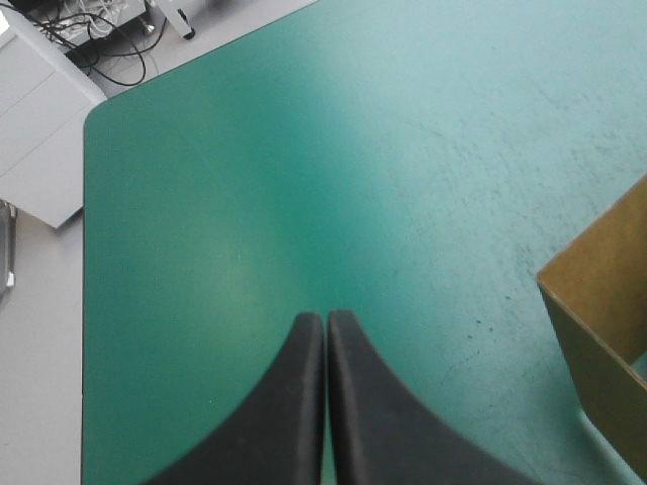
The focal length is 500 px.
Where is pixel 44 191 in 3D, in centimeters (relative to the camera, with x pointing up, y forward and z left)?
(8.3, 159.1, 86.4)

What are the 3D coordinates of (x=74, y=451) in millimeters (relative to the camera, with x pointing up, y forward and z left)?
(-635, 1370, 665)

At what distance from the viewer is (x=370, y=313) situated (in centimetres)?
42.5

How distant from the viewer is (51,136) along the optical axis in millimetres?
1489

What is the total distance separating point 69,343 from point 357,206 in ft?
4.559

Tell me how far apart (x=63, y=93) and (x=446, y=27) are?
1.247m

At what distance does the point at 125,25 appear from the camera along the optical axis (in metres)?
2.104

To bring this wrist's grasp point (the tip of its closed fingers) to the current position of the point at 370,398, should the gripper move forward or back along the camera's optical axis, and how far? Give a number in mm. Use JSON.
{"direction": "back", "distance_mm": 41}

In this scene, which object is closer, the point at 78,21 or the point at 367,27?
the point at 367,27

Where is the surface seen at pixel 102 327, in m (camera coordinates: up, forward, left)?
(-0.112, 0.511, 0.220)

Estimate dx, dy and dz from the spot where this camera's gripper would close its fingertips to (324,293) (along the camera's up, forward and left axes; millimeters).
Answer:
(-37, 328, -3)

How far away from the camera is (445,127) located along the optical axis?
485 millimetres

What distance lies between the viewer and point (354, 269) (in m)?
0.449

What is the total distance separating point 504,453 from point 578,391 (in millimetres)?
73

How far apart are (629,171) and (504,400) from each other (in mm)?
212

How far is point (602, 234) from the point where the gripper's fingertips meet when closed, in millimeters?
184

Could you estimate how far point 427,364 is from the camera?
0.393 m

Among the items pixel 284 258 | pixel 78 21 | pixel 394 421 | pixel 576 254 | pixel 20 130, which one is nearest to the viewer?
pixel 394 421

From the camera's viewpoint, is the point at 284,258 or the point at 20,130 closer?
the point at 284,258

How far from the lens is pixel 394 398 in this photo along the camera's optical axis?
79 millimetres

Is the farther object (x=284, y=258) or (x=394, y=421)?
(x=284, y=258)

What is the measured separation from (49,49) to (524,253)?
4.991 feet

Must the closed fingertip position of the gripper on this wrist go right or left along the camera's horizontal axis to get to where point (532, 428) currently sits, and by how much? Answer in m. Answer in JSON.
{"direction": "right", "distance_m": 0.147}

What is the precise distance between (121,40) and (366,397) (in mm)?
2277

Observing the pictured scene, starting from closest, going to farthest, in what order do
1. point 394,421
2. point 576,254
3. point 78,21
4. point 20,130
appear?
point 394,421 → point 576,254 → point 20,130 → point 78,21

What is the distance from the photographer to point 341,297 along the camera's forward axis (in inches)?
17.36

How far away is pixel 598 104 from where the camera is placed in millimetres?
446
